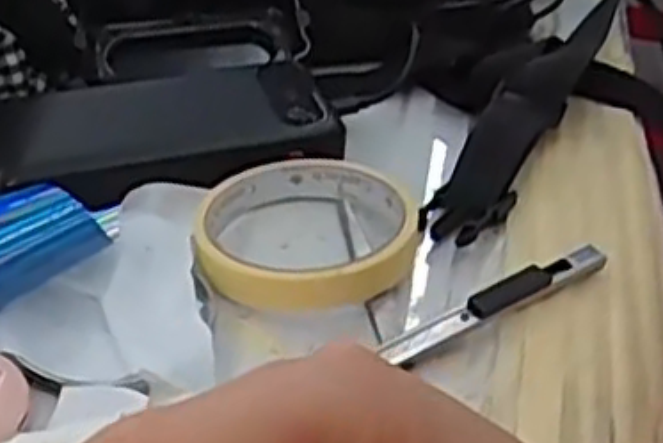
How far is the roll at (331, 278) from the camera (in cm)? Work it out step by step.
Opposite edges: (191, 235), (420, 235)
Real size ≈ 9.2 cm
Size in pixels = 420 - 191 = 229 px
Focal length ≈ 1060 px
Depth = focal length × real size / size in pixels = 1060 × 9.2 / 229 = 42.6 cm
